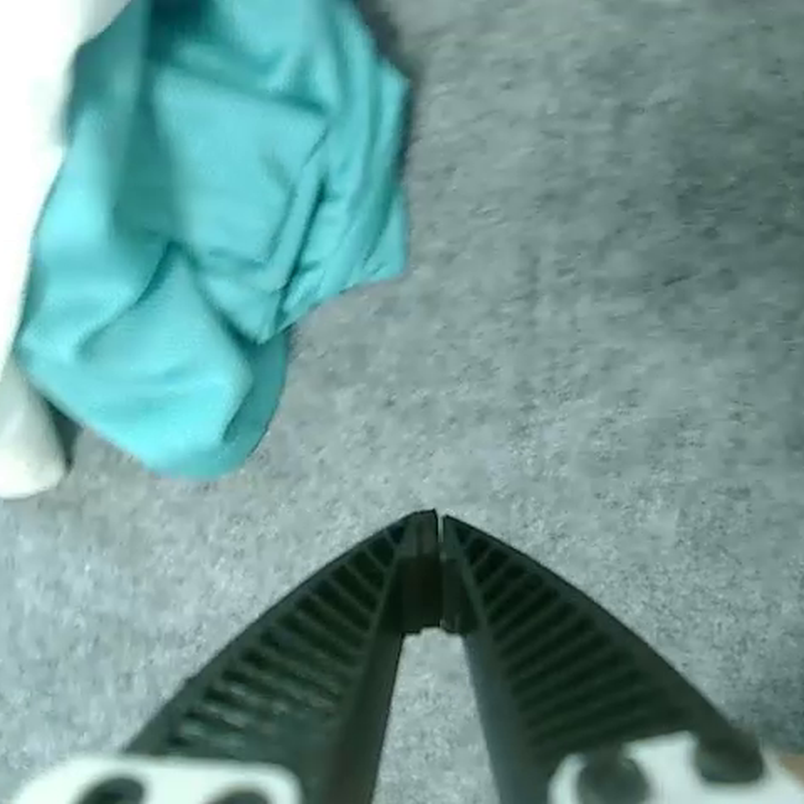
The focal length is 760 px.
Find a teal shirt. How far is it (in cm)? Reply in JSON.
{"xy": [227, 195], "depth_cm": 21.2}
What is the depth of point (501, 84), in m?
0.229
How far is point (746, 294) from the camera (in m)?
0.232
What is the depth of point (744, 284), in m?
0.231
